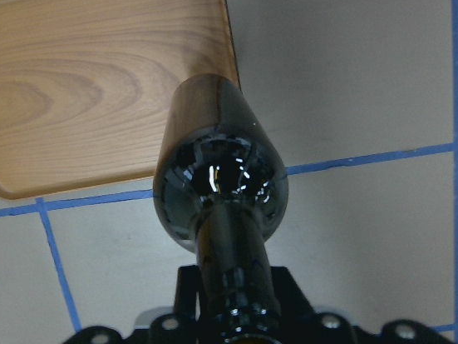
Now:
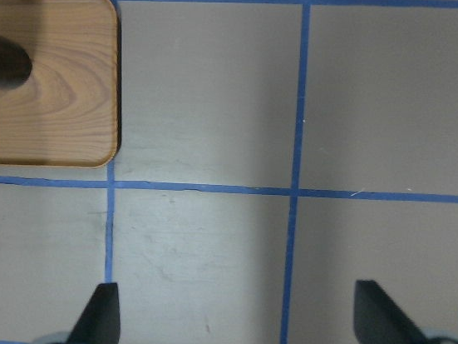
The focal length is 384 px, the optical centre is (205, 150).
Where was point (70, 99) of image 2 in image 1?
hidden
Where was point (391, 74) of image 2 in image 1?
out of view
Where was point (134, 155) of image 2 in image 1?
hidden
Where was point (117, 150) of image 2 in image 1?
hidden
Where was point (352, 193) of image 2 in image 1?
out of view
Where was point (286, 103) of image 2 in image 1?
[440, 43]
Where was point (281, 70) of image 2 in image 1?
[430, 3]
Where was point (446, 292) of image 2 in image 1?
out of view
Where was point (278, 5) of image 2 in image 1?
out of view
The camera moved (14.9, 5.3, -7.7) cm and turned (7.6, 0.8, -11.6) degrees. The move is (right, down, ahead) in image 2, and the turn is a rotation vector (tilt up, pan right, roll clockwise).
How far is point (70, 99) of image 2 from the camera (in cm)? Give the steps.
Same point in image 1: hidden, so can't triangulate
Estimated depth ≈ 50.1 cm
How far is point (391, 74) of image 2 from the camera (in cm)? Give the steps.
Same point in image 1: out of view, so can't triangulate
Estimated depth ≈ 47.7 cm
